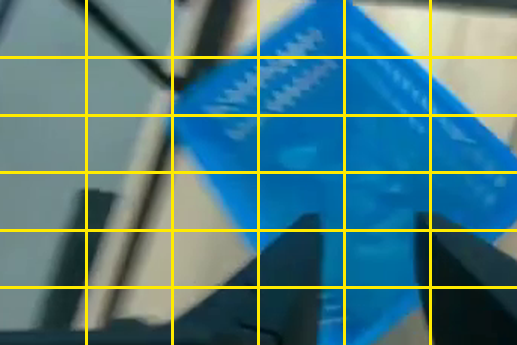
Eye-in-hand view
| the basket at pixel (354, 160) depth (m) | 0.284 |
